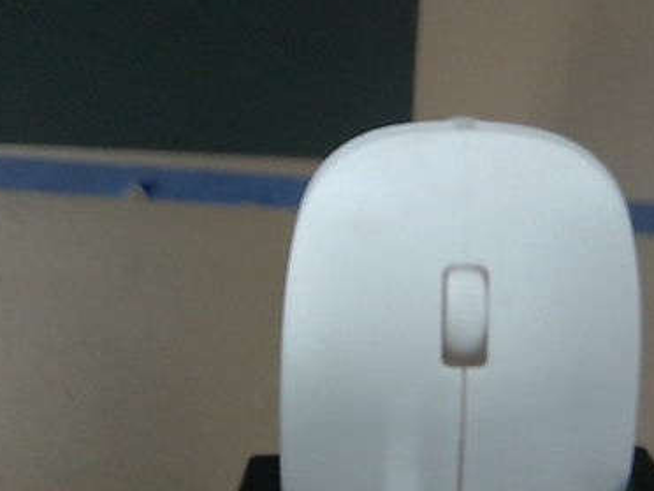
distance camera the spot at pixel (273,199)
Tell me briefly.
I'd say 24.0 cm.
In this photo, does the spot at pixel (79,62) lie less than 50 cm from the point the shot was taken from?
yes
The spot at pixel (414,29) vs the spot at pixel (317,458): is the first one farther from the camera?
yes
Is the spot at pixel (487,194) at a shallower depth than the spot at pixel (157,29)?
yes
Tell me how far into the scene the spot at pixel (514,243) sits, measured from the camera. Tell me briefly.
I'd estimate 13.8 cm.
